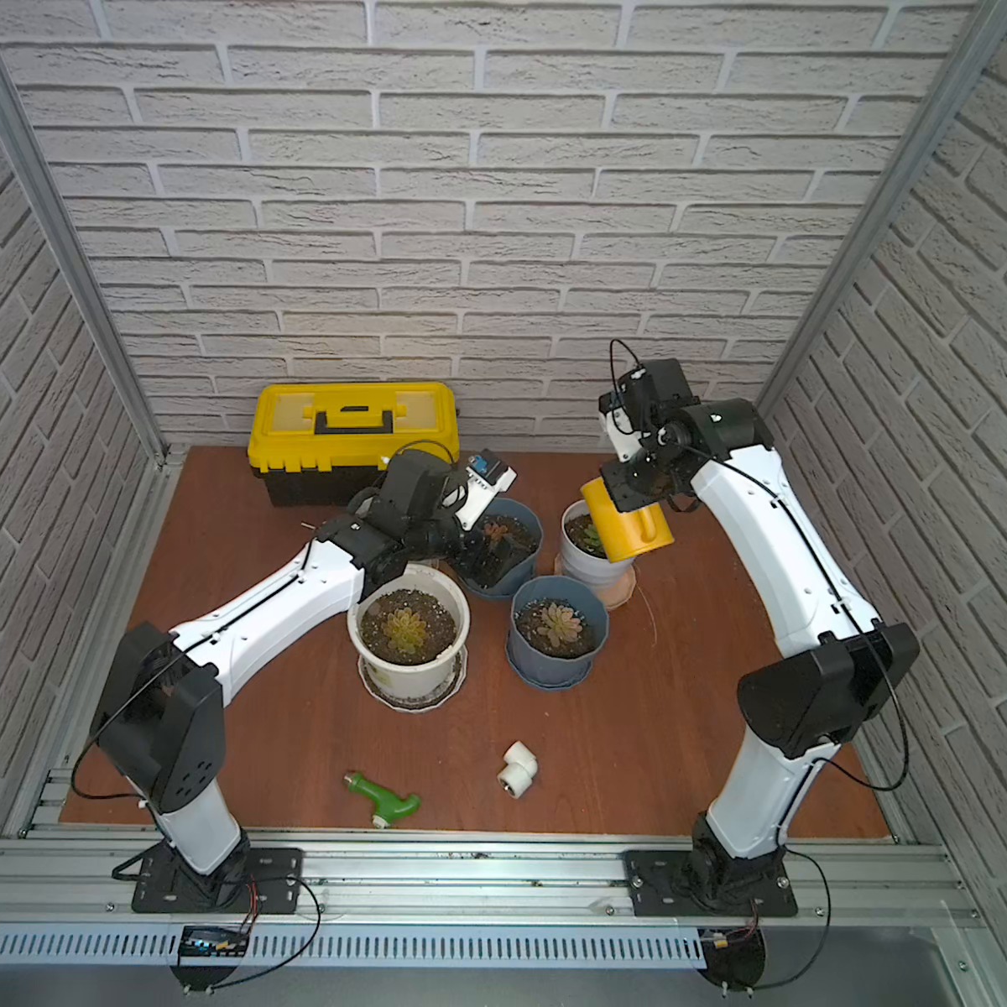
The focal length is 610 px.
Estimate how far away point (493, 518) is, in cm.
100.8
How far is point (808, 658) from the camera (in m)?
0.46
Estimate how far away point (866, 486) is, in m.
0.92
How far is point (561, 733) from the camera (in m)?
0.88
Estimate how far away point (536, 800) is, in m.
0.82
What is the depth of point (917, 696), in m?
0.82
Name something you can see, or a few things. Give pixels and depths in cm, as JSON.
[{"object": "green spray nozzle", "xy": [389, 808], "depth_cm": 80.2}, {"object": "white PVC elbow fitting", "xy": [521, 765], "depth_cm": 82.0}, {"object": "aluminium base rail", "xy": [345, 881], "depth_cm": 77.0}]
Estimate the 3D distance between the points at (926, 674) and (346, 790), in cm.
78.7
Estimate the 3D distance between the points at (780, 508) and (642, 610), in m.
0.52
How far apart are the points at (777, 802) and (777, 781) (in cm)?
3.8
